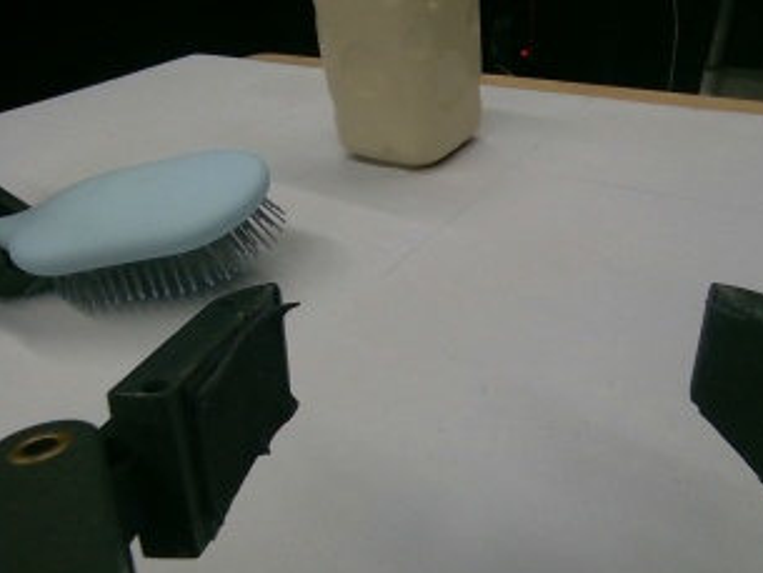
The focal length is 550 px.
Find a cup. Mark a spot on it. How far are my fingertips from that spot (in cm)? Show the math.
Where the fingertips would meet: pixel (489, 331), depth ≈ 11.2 cm
Cup: pixel (401, 76), depth ≈ 30.7 cm
Ahead = object depth − fingertip depth = 30.7 − 11.2 = 19.5 cm
Right of the fingertips ≈ -3.4 cm
Down from the fingertips ≈ -13.3 cm
Distance = √(ahead² + right² + down²) = √(19.5² + (-3.4)² + (-13.3)²) = 23.8 cm
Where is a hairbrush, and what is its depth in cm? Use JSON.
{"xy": [143, 213], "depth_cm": 22.7}
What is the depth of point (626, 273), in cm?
24.3
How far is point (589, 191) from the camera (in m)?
0.309
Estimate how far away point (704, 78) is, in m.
1.502
